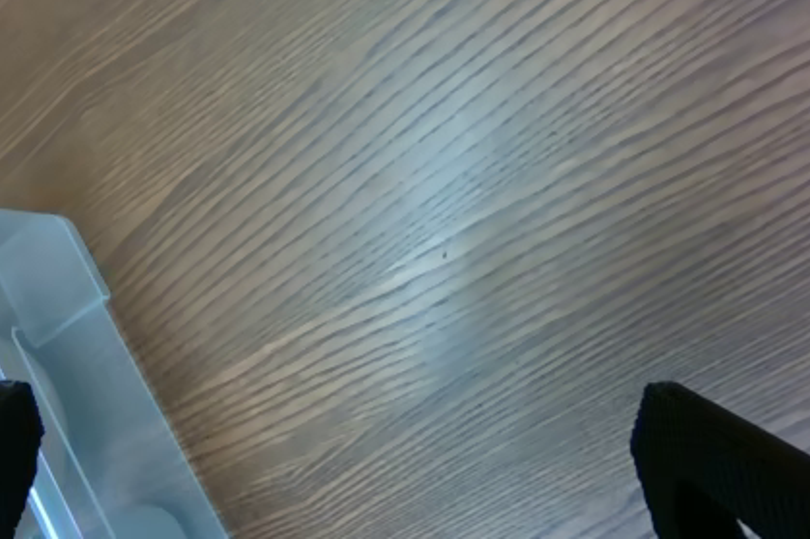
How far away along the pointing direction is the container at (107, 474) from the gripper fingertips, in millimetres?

229 mm

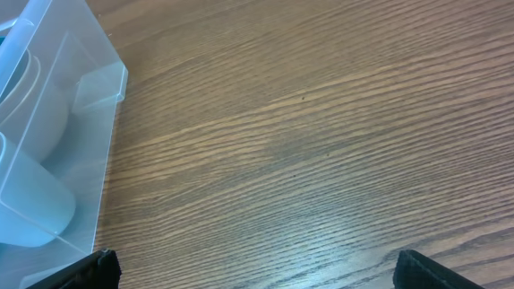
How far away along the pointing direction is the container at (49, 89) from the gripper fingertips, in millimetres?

167 mm

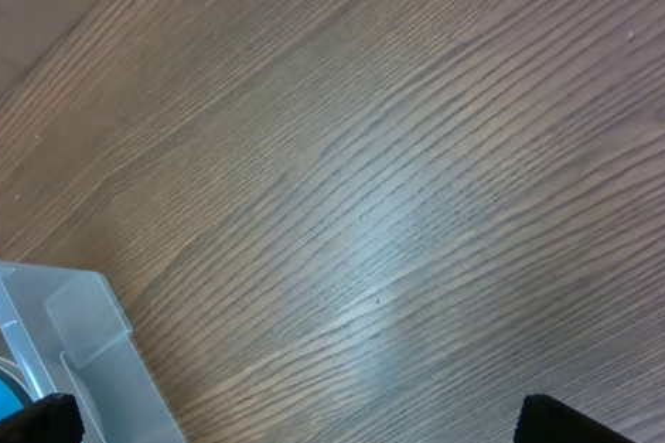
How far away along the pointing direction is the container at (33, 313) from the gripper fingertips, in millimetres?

209 mm

